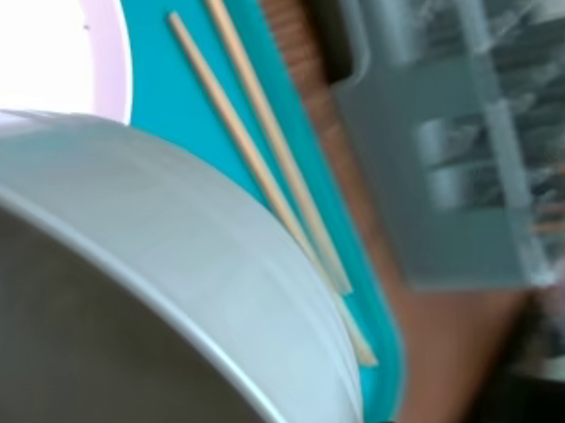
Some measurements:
camera-to-pixel [363, 307] distance: 37 cm
camera-to-pixel [404, 320] distance: 42 cm
camera-to-pixel [58, 348] distance: 13 cm
camera-to-pixel [369, 222] distance: 40 cm
camera-to-pixel [397, 38] distance: 33 cm
camera-to-pixel [274, 165] distance: 33 cm
